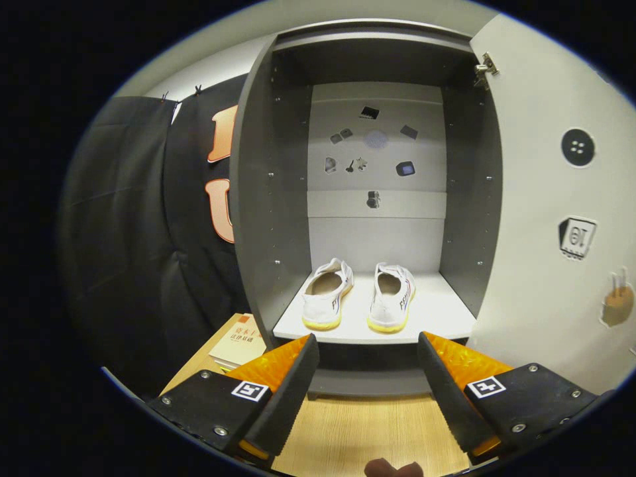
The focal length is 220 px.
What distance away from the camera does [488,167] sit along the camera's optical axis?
24.5 centimetres

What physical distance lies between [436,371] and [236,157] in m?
0.32

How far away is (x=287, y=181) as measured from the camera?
0.41 meters

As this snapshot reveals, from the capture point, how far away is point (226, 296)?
886 millimetres

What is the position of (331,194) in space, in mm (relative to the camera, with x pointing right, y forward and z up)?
(31, 526, 125)

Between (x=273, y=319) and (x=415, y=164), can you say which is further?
(x=415, y=164)

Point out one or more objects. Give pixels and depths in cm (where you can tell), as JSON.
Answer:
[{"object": "white shelf", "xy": [444, 318], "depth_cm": 29.6}, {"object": "wooden floor", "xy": [364, 430]}, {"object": "book", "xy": [240, 341], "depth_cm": 55.8}, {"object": "door hinge", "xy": [485, 69]}, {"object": "grey shoe cabinet", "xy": [265, 199], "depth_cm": 33.1}]

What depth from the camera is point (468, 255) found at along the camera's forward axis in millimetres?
328

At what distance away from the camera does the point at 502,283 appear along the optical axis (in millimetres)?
201

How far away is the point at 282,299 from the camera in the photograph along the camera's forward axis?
38.0 cm

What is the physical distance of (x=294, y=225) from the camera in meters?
0.46

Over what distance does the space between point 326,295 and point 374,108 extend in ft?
1.74

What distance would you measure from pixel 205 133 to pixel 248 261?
86.0 cm

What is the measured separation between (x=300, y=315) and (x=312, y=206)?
30.4 centimetres

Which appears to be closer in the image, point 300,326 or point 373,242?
point 300,326

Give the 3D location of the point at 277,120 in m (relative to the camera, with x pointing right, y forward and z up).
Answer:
(-0.085, 0.337, 0.244)

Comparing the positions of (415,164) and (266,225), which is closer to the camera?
(266,225)

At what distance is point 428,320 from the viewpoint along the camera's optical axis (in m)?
0.30
